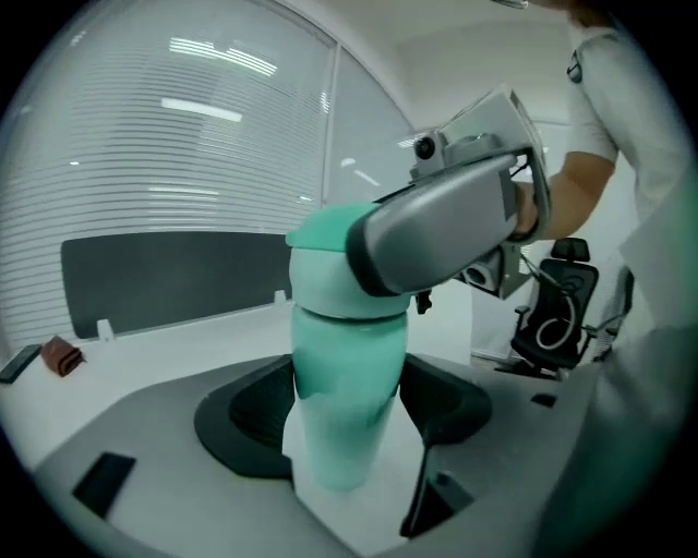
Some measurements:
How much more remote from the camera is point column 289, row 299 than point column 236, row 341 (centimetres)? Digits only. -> 28.6
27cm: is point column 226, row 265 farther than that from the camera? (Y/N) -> Y
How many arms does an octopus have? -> An octopus has eight arms.
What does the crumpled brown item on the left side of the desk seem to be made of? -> Fabric, like a folded cloth.
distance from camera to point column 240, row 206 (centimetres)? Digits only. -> 44.3
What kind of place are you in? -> An office-like room.
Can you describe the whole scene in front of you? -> A teal and white bottle-shaped object stands in the middle, between the dark jaws of a gripper. Behind it, a person in a light-coloured top is holding a grey device fitted with cameras. There is also a white desk with a dark divider panel, glass with blinds behind it, and a black office chair on the right.
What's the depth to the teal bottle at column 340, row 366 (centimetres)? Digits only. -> 6.3
